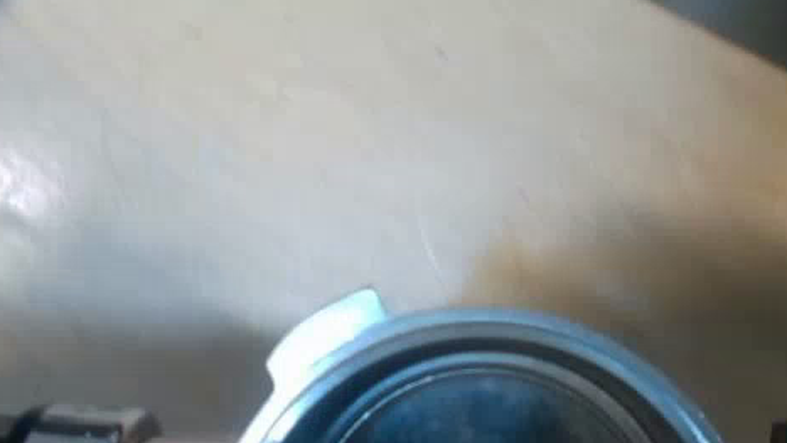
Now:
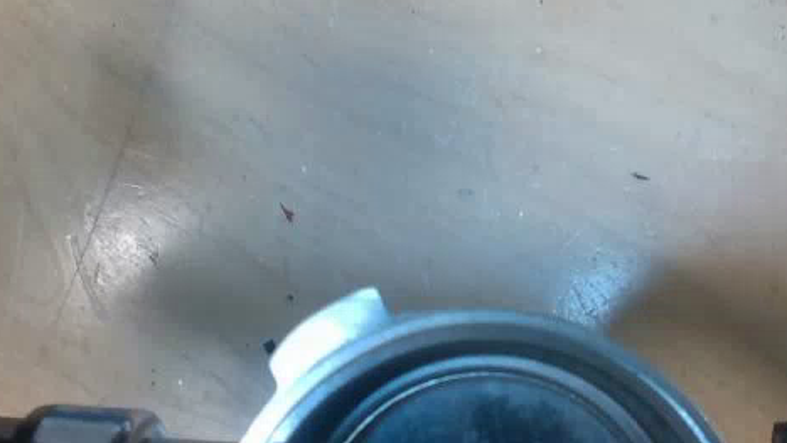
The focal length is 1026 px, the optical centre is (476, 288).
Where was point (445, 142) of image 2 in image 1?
hidden
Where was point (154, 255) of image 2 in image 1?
out of view
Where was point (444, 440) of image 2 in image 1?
moved
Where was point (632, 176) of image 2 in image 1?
out of view
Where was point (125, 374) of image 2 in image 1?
out of view
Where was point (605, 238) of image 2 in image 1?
out of view
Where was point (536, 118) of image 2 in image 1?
hidden
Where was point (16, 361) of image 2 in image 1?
out of view
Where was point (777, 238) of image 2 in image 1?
out of view
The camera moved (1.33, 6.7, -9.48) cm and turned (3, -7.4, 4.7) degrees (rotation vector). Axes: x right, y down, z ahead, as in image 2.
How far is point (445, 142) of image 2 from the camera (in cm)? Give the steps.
Match in image 1: hidden, so can't triangulate
Depth by eye ≈ 28.3 cm
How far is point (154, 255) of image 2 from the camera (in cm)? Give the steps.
Match in image 1: out of view, so can't triangulate
Depth by eye ≈ 30.8 cm
